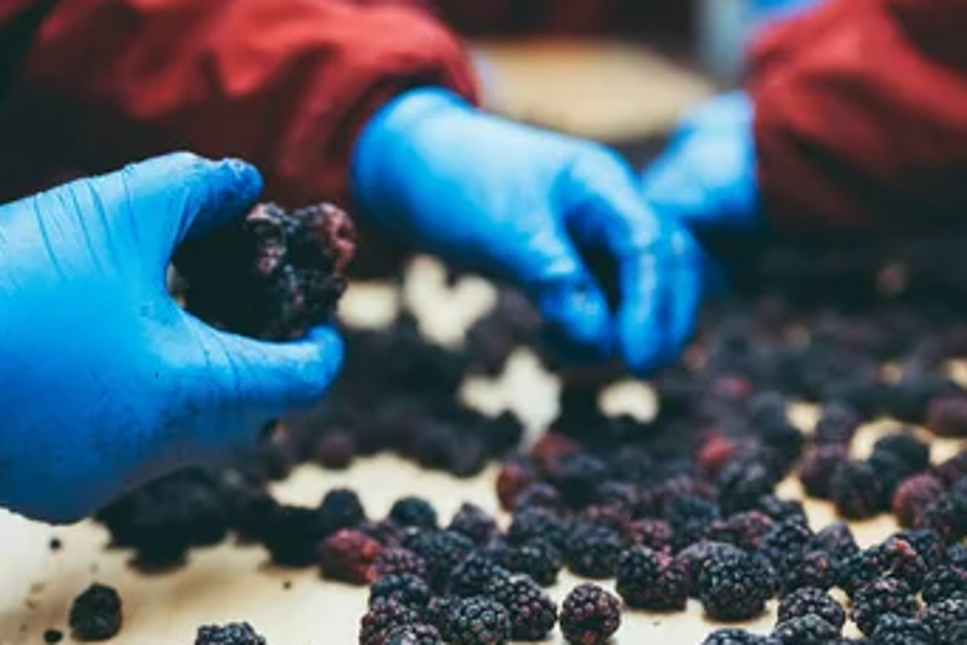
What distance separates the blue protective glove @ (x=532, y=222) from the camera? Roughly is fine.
80 cm

